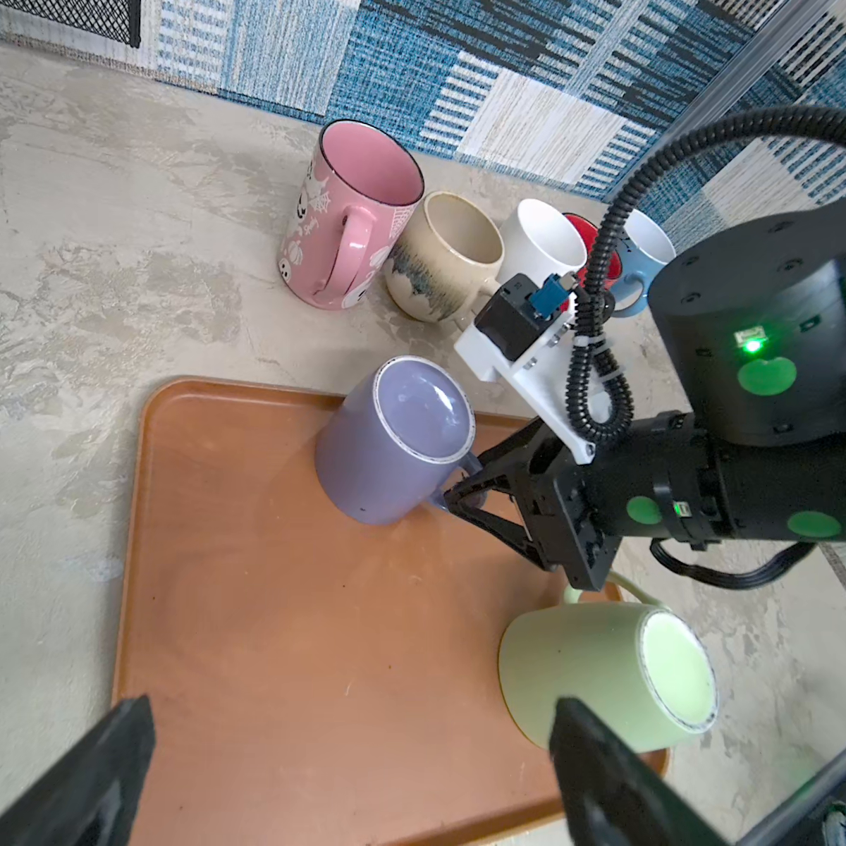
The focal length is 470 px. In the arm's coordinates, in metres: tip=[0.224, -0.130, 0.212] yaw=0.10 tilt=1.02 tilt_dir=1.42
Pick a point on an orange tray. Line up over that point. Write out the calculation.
Orange tray: pixel (311, 632)
Going straight down, the gripper lands at: (205, 687)
Offset right in the picture ≈ 0.060 m
Offset up in the picture ≈ 0.027 m
Picture right, in the arm's axes = (cos(yaw), sin(yaw)) = (cos(0.10), sin(0.10)) = (0.995, 0.100)
Picture up, in the arm's axes = (-sin(yaw), cos(yaw)) = (-0.100, 0.995)
Move = offset right × picture right + offset up × picture up = 0.060 × (0.995, 0.100) + 0.027 × (-0.100, 0.995) = (0.057, 0.033) m
Target = tip + move = (0.224, -0.130) + (0.057, 0.033) = (0.281, -0.097) m
Length of the move = √(0.057² + 0.033²) = 0.066 m
Lined up before moving (within 0.02 m)? 0.066 ≥ 0.02, so no
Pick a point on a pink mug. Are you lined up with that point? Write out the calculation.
Pink mug: pixel (372, 216)
Going straight down, the gripper lands at: (205, 687)
Offset right in the picture ≈ 0.065 m
Offset up in the picture ≈ 0.273 m
Picture right, in the arm's axes = (cos(yaw), sin(yaw)) = (cos(0.10), sin(0.10)) = (0.995, 0.100)
Picture up, in the arm's axes = (-sin(yaw), cos(yaw)) = (-0.100, 0.995)
Move = offset right × picture right + offset up × picture up = 0.065 × (0.995, 0.100) + 0.273 × (-0.100, 0.995) = (0.037, 0.278) m
Target = tip + move = (0.224, -0.130) + (0.037, 0.278) = (0.261, 0.148) m
Length of the move = √(0.037² + 0.278²) = 0.280 m
Lined up (within 0.02 m)? 0.280 ≥ 0.02, so no
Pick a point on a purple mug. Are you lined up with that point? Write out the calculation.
Purple mug: pixel (395, 438)
Going straight down, the gripper lands at: (205, 687)
Offset right in the picture ≈ 0.081 m
Offset up in the picture ≈ 0.119 m
Picture right, in the arm's axes = (cos(yaw), sin(yaw)) = (cos(0.10), sin(0.10)) = (0.995, 0.100)
Picture up, in the arm's axes = (-sin(yaw), cos(yaw)) = (-0.100, 0.995)
Move = offset right × picture right + offset up × picture up = 0.081 × (0.995, 0.100) + 0.119 × (-0.100, 0.995) = (0.069, 0.127) m
Target = tip + move = (0.224, -0.130) + (0.069, 0.127) = (0.293, -0.003) m
Length of the move = √(0.069² + 0.127²) = 0.145 m
Lined up (within 0.02 m)? 0.145 ≥ 0.02, so no
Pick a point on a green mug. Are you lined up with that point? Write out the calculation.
Green mug: pixel (621, 656)
Going straight down, the gripper lands at: (205, 687)
Offset right in the picture ≈ 0.208 m
Offset up in the picture ≈ 0.012 m
Picture right, in the arm's axes = (cos(yaw), sin(yaw)) = (cos(0.10), sin(0.10)) = (0.995, 0.100)
Picture up, in the arm's axes = (-sin(yaw), cos(yaw)) = (-0.100, 0.995)
Move = offset right × picture right + offset up × picture up = 0.208 × (0.995, 0.100) + 0.012 × (-0.100, 0.995) = (0.206, 0.033) m
Target = tip + move = (0.224, -0.130) + (0.206, 0.033) = (0.430, -0.097) m
Length of the move = √(0.206² + 0.033²) = 0.209 m
Lined up (within 0.02 m)? 0.209 ≥ 0.02, so no
